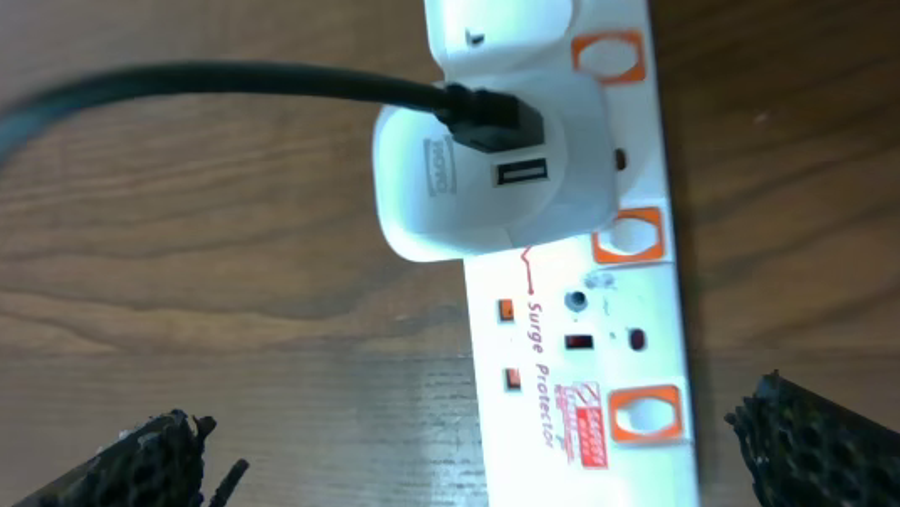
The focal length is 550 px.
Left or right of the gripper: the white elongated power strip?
Right

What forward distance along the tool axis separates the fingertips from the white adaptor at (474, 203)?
~6.6 centimetres

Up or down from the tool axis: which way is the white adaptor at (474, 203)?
Up

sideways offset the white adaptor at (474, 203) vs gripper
Right by 0.6 centimetres

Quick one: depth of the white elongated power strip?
~16.7 centimetres

